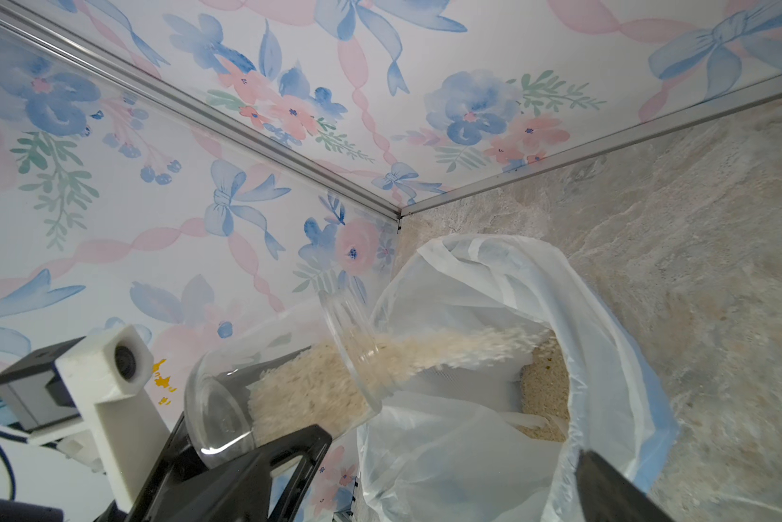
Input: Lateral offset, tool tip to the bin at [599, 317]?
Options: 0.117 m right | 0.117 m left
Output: 0.117 m right
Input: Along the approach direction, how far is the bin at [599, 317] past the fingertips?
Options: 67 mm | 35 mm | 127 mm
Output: 127 mm
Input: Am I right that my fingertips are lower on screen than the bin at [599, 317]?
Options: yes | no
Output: yes
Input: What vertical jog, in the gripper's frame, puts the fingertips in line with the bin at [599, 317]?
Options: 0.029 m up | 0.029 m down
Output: 0.029 m down
